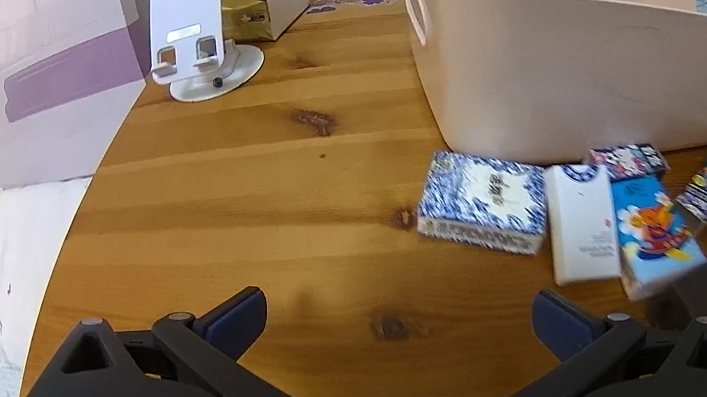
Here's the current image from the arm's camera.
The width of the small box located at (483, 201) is 62 mm.
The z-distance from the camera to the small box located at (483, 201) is 198 mm.
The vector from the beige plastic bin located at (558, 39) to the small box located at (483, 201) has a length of 88 mm.
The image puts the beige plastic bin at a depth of 171 mm.
